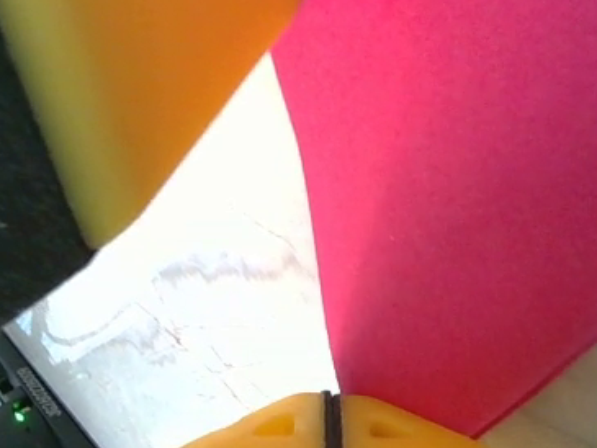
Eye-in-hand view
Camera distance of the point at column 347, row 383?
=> 0.100 m
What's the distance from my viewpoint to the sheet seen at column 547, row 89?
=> 0.056 m
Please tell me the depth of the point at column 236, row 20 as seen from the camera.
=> 0.060 m
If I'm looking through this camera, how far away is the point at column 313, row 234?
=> 0.093 m
